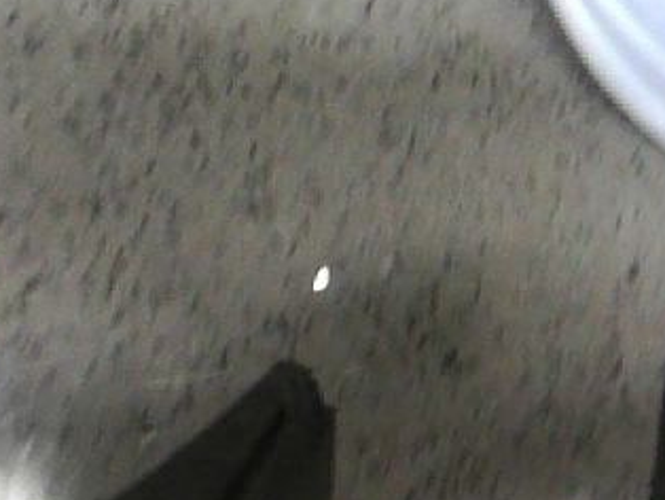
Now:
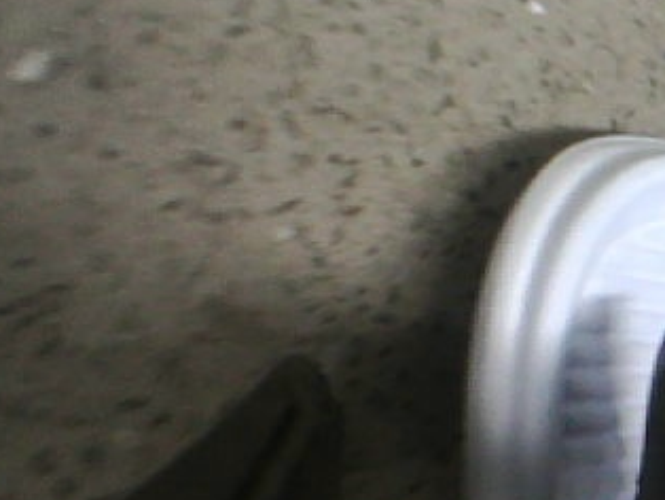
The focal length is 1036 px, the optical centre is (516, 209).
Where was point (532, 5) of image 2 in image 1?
out of view
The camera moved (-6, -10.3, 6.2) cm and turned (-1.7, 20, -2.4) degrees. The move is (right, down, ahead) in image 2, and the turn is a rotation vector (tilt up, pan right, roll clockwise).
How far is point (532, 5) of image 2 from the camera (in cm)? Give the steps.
In image 1: out of view, so can't triangulate
Estimated depth ≈ 15.8 cm
